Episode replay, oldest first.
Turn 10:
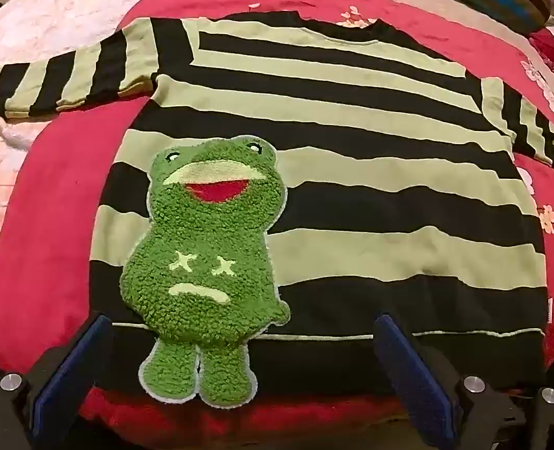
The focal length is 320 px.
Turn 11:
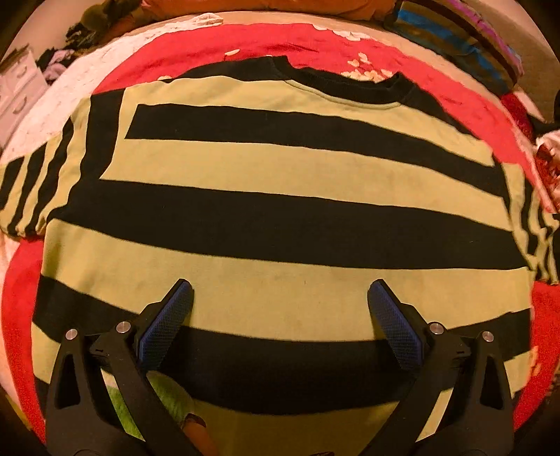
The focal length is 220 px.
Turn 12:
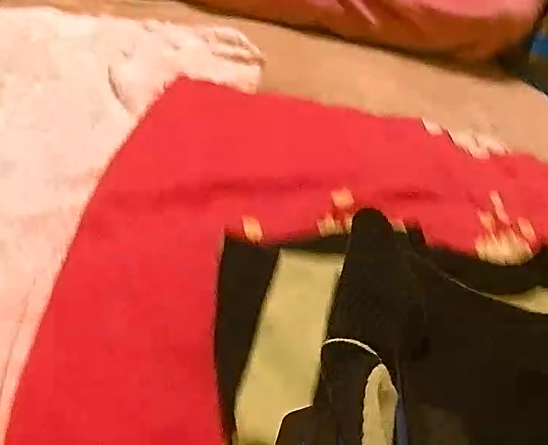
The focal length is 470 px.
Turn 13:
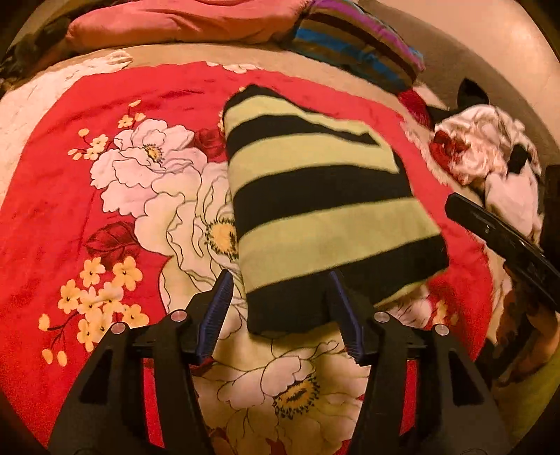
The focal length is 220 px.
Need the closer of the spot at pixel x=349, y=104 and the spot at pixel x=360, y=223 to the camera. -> The spot at pixel x=360, y=223.
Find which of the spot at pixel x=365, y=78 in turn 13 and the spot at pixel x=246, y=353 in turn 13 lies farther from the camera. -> The spot at pixel x=365, y=78 in turn 13.
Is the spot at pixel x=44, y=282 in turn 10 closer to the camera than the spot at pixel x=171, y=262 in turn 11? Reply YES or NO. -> NO.
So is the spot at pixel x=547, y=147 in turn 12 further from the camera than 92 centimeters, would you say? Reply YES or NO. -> NO.
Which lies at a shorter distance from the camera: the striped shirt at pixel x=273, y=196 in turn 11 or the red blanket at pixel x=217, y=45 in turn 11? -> The striped shirt.
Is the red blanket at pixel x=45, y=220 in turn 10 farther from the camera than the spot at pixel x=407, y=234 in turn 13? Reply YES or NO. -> YES.
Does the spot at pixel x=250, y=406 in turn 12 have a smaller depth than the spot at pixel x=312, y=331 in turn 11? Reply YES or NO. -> NO.
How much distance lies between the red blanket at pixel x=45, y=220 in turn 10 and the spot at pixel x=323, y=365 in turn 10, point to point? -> Roughly 23.9 centimeters.
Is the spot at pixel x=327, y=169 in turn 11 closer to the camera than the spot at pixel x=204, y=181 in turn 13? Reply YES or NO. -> YES.
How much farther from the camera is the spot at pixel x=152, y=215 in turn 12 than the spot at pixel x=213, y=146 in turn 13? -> 11.6 centimeters.
